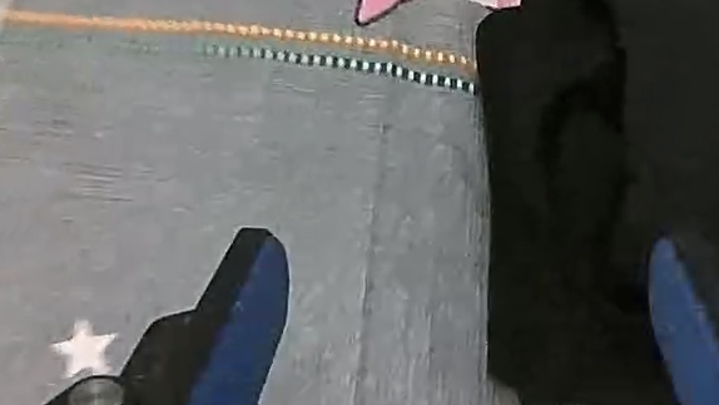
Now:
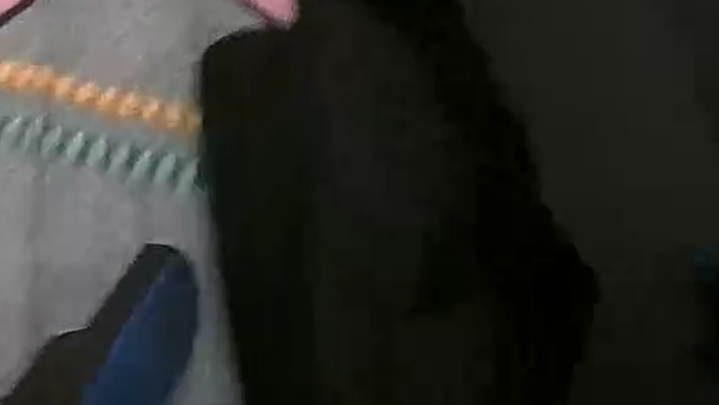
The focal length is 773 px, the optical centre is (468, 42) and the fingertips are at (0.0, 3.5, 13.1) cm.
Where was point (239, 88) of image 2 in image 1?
[491, 39]
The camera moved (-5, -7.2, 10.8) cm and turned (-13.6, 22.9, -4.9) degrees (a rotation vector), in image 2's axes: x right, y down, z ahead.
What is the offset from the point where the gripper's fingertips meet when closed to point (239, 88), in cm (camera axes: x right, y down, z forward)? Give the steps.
Match in image 1: (491, 39)
Lens distortion: small
With the camera's turn undone = (491, 39) rotated by (13.6, -22.9, 4.9) degrees = (171, -170)
Parallax in y = -170 - 88 = -258 px
Pixels from centre = -170 - 42 = -212 px
Depth = (focal length * move down - pixels from centre * move ahead) / parallax = (773 * (-7.2) - (-212) * 10.8) / (-258) = (-5565.6 - (-2289.6)) / (-258) = -3276 / (-258) = 12.7 cm
Right of the camera = (x - centre x) * depth / focal length = (239 - 468) * 12.7 / 773 = -3.8 cm
Down from the camera = (y - centre y) * depth / focal length = (88 - 42) * 12.7 / 773 = 0.8 cm
From the fingertips = (right, down, depth) - fingertips = (-3.8, 0.8, 12.7) - (0.0, 3.5, 13.1) = (-3.8, -2.7, -0.4) cm
Would closing now pinch that exact spot? no
